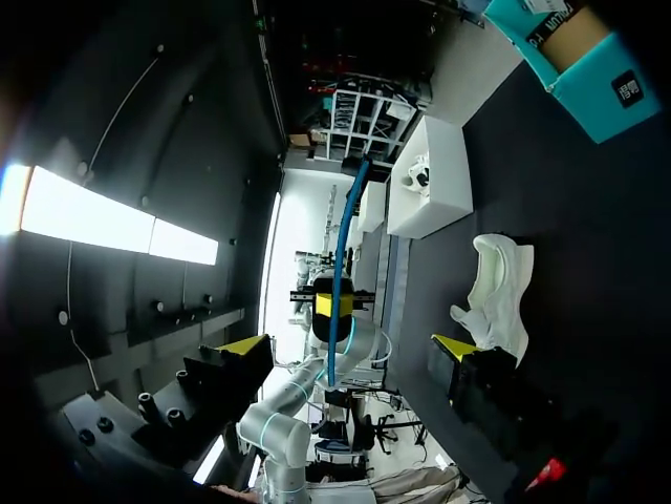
- What's the depth to point (184, 343) in metres? Just the number.
= 2.17
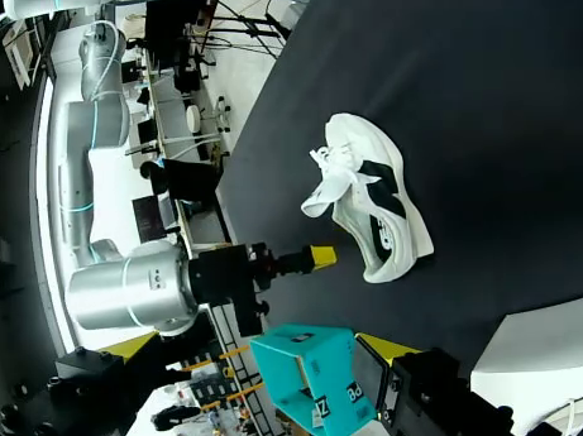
- What's the depth to point (382, 319) in metres? Just the number.
= 0.51
